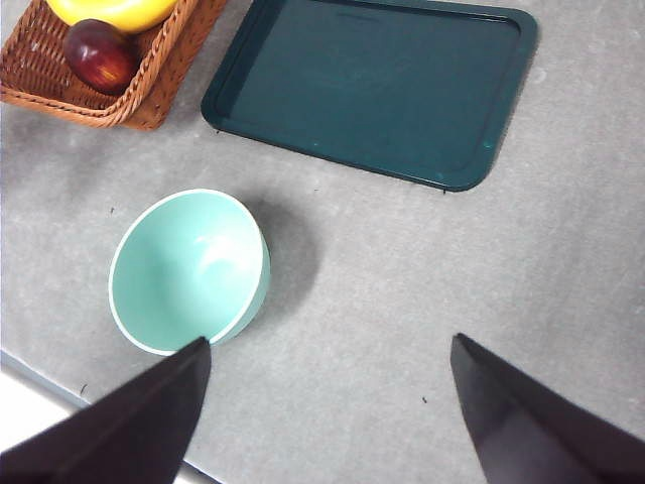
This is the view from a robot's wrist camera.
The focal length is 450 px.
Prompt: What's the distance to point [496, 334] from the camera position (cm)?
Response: 30.3 cm

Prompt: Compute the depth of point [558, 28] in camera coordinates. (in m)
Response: 0.362 m

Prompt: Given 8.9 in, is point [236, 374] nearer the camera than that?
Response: no

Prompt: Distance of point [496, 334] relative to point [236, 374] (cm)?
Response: 19.0 cm

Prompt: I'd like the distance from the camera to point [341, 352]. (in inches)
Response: 12.9 in

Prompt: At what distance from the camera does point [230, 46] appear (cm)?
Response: 44.2 cm

